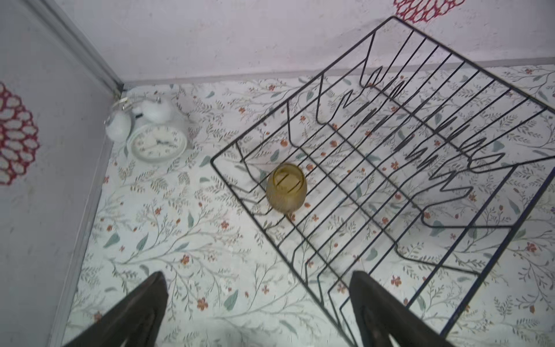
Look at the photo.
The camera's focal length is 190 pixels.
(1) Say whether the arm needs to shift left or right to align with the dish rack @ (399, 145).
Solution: right
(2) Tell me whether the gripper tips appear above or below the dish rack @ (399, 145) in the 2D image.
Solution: below
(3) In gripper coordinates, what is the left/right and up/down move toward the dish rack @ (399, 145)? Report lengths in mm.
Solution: 279 to the right / 46 down
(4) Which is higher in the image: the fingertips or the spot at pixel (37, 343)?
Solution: the fingertips
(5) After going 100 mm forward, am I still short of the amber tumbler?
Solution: yes
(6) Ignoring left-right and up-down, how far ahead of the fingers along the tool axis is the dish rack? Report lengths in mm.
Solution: 314
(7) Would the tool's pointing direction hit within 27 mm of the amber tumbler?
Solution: no
